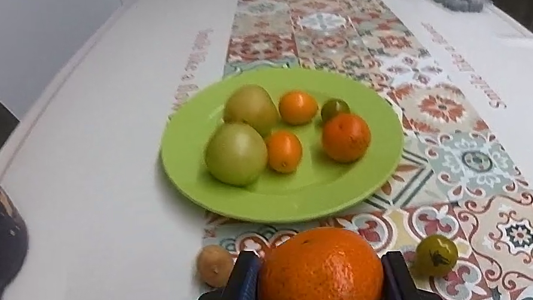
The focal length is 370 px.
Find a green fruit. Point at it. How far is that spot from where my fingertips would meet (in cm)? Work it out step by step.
Where the fingertips would meet: at (318, 263), depth ≈ 13.1 cm
Green fruit: at (435, 257), depth ≈ 22.7 cm
Forward = object depth - fingertip depth = 22.7 - 13.1 = 9.6 cm
Right of the fingertips ≈ 7.6 cm
Down from the fingertips ≈ 2.4 cm
Distance = √(forward² + right² + down²) = √(9.6² + 7.6² + 2.4²) = 12.5 cm
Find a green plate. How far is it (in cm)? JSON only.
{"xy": [229, 196], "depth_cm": 27.5}
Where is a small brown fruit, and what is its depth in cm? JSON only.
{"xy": [214, 266], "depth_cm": 22.2}
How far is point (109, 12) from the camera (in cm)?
150.8
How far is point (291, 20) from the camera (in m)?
0.59
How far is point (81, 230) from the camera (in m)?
0.26
